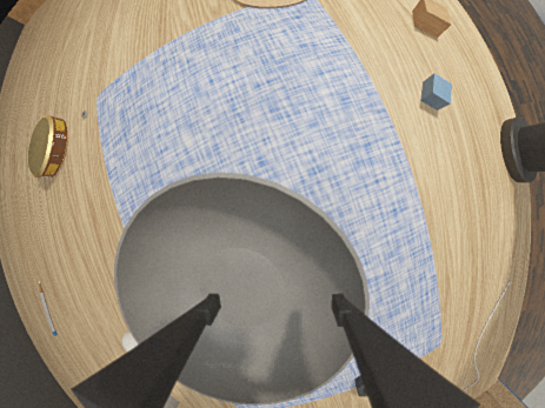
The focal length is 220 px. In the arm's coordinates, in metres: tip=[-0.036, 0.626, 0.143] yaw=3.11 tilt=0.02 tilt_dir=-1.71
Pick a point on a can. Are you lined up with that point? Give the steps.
Can: pixel (57, 151)
Where the gripper would land: (279, 264)
Offset right in the picture ≈ -0.280 m
Offset up in the picture ≈ 0.131 m
Picture right, in the arm's axes = (cos(yaw), sin(yaw)) = (cos(3.11), sin(3.11)) = (-1.000, 0.032)
Picture up, in the arm's axes = (-sin(yaw), cos(yaw)) = (-0.032, -1.000)
Move = offset right × picture right + offset up × picture up = -0.280 × (-1.000, 0.032) + 0.131 × (-0.032, -1.000) = (0.276, -0.140) m
Target = tip + move = (-0.036, 0.626) + (0.276, -0.140) = (0.240, 0.486) m
Distance to move = √(0.276² + (-0.140)²) = 0.309 m
Lined up (within 0.02 m)? 0.309 ≥ 0.02, so no
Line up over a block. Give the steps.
Block: pixel (436, 92)
Where the gripper would land: (279, 264)
Offset right in the picture ≈ 0.146 m
Offset up in the picture ≈ 0.157 m
Picture right, in the arm's axes = (cos(yaw), sin(yaw)) = (cos(3.11), sin(3.11)) = (-1.000, 0.032)
Picture up, in the arm's axes = (-sin(yaw), cos(yaw)) = (-0.032, -1.000)
Move = offset right × picture right + offset up × picture up = 0.146 × (-1.000, 0.032) + 0.157 × (-0.032, -1.000) = (-0.151, -0.152) m
Target = tip + move = (-0.036, 0.626) + (-0.151, -0.152) = (-0.187, 0.474) m
Distance to move = √((-0.151)² + (-0.152)²) = 0.214 m
Lined up already (within 0.02 m)? 0.214 ≥ 0.02, so no
